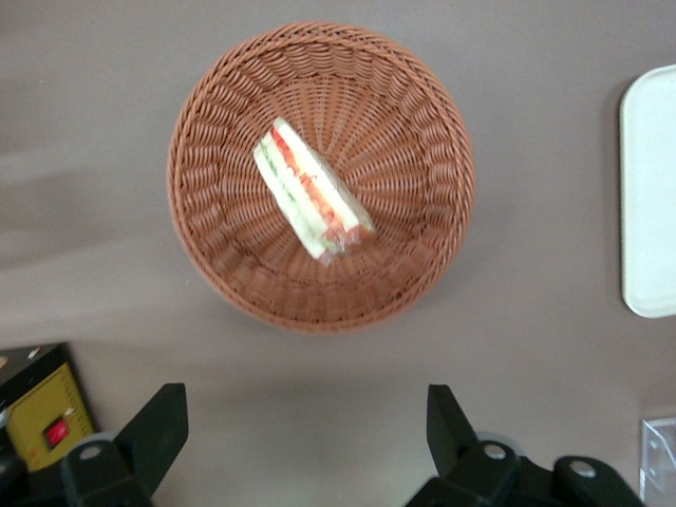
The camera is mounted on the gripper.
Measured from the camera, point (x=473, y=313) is 48.1 cm away.
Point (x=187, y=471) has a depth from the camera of 55.6 cm.
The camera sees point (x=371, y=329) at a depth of 48.9 cm.
